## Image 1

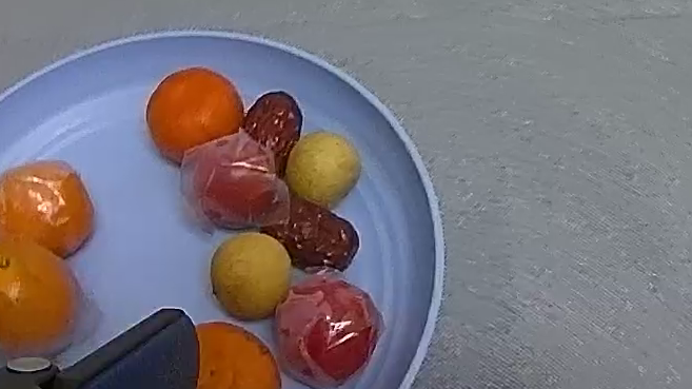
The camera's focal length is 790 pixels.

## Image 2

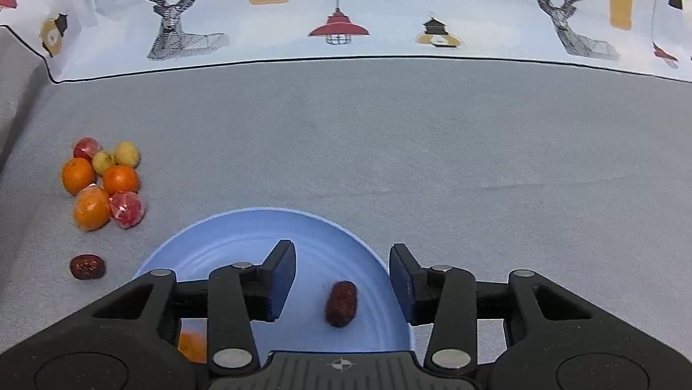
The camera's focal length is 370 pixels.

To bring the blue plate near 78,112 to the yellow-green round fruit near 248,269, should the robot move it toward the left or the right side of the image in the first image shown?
Right.
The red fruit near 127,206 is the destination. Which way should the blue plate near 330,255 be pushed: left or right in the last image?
Left.
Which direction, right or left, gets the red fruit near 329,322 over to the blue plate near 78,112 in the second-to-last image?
Left.
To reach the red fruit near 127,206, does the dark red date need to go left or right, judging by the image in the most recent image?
Left.
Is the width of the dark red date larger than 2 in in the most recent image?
Nope.
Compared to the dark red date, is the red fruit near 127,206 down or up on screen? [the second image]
Up.
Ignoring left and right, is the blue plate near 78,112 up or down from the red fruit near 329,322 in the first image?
Up.
